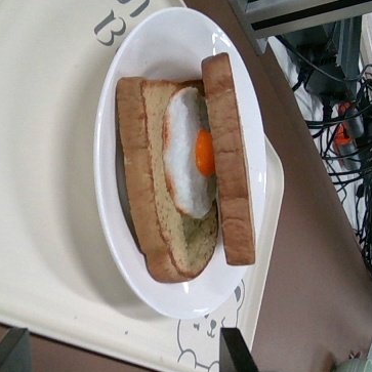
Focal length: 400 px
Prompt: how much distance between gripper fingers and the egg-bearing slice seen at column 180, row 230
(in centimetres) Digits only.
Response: 11.9

